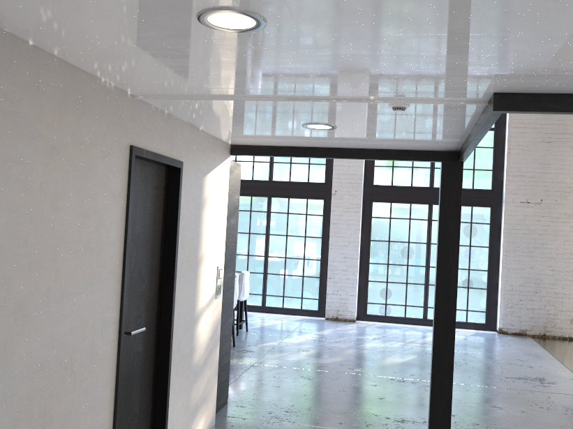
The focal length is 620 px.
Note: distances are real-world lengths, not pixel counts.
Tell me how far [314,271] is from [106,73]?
29.7 ft

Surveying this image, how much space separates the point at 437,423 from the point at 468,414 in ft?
4.19

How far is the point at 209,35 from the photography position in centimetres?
217

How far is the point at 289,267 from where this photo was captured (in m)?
11.7

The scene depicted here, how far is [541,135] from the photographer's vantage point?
34.8ft

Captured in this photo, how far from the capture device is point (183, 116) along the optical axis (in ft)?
12.7

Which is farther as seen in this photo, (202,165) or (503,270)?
(503,270)

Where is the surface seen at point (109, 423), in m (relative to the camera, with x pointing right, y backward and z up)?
(-0.91, -3.22, -1.08)

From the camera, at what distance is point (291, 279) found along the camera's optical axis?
11.7m

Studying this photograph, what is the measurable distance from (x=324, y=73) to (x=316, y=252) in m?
9.13

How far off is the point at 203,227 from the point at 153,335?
37.3 inches

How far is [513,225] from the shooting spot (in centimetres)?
1066

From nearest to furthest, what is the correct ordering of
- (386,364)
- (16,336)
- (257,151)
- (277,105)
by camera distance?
(16,336) → (277,105) → (257,151) → (386,364)

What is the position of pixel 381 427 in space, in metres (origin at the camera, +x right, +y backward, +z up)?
(0.79, -5.16, -1.78)

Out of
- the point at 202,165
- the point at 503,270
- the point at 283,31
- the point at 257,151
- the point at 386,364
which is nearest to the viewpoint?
the point at 283,31

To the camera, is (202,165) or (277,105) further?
(202,165)

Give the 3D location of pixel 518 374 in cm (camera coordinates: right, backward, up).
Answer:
(283, -751, -195)

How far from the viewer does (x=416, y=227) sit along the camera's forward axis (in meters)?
11.3

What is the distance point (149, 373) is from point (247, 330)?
5750 mm

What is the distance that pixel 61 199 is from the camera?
267 cm

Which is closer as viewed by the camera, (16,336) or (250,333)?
(16,336)

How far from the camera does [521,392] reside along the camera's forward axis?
662cm

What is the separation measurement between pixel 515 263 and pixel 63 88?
948 centimetres
